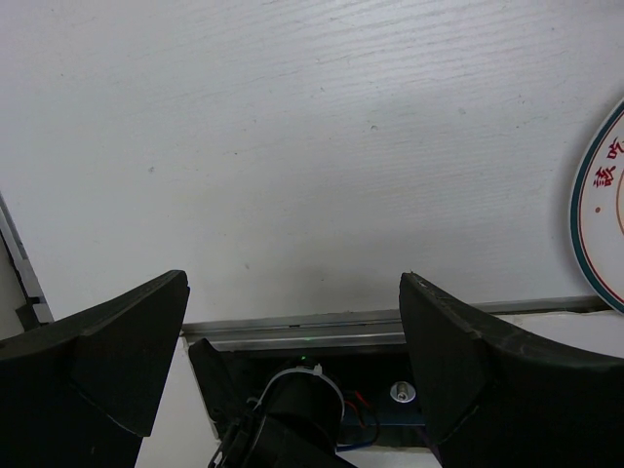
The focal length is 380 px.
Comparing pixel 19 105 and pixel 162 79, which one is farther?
pixel 19 105

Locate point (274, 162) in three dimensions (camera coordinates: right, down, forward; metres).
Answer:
(-0.021, -0.053, 0.270)

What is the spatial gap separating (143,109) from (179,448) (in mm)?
326

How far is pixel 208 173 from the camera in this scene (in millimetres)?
283

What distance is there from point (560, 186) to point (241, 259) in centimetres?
22.3

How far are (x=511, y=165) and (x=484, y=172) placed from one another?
0.02m

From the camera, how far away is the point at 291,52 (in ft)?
0.80

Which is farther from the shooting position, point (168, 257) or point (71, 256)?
point (71, 256)

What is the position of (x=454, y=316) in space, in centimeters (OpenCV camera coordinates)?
(3.8, 2.0, 9.7)

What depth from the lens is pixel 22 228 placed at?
339 millimetres

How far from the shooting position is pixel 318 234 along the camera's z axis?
0.28 m

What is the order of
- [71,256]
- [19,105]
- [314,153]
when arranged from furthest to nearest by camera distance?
[71,256], [19,105], [314,153]

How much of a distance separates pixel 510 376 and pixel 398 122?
0.20 m

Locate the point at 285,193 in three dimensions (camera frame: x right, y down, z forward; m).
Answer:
(-0.014, -0.032, 0.275)

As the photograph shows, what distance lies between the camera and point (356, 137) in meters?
0.25

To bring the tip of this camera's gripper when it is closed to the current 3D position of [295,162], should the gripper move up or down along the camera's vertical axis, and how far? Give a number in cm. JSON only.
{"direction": "up", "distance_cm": 6.9}

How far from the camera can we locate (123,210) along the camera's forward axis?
0.31 m

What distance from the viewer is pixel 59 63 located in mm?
282

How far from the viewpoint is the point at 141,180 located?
297 millimetres

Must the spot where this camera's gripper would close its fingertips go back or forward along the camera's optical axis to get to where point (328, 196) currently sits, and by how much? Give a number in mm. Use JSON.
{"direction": "forward", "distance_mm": 120}

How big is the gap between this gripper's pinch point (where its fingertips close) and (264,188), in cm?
14.0

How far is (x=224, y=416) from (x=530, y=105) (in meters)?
0.34

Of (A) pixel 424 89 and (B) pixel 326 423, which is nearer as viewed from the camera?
(A) pixel 424 89

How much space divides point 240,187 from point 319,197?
0.06m

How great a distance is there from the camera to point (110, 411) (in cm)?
9.3

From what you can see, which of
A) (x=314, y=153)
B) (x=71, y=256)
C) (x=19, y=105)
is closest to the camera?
(x=314, y=153)

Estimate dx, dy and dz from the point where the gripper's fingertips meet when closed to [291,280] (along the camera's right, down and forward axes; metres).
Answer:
(-0.005, 0.016, 0.147)
